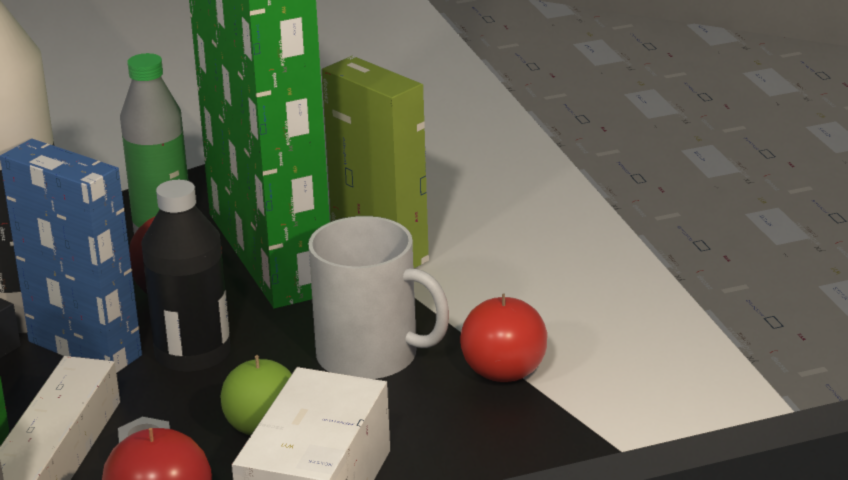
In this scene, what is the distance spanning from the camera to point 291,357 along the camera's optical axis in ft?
5.127

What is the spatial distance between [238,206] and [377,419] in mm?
332

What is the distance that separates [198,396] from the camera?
1.518 meters

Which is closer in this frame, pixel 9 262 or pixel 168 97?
pixel 9 262

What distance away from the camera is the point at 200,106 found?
1.714 m

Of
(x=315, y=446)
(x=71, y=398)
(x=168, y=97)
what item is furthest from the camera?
(x=168, y=97)

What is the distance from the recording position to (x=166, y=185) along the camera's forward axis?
150.6 centimetres

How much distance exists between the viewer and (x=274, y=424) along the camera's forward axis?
1.371 meters

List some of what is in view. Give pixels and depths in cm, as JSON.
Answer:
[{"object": "mug", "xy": [368, 297], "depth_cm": 149.4}]

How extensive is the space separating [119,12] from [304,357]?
2.548 ft

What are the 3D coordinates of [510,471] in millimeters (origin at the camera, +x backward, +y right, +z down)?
(-1421, 64, 173)

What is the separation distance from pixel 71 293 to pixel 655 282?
499 mm

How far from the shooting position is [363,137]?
5.346 ft

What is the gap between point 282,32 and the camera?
1510 mm

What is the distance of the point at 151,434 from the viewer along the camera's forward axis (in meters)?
1.341

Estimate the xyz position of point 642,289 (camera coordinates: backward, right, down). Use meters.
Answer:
(-1.643, 0.188, 0.043)

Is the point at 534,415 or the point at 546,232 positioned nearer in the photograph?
the point at 534,415

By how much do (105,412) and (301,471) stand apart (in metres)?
0.232
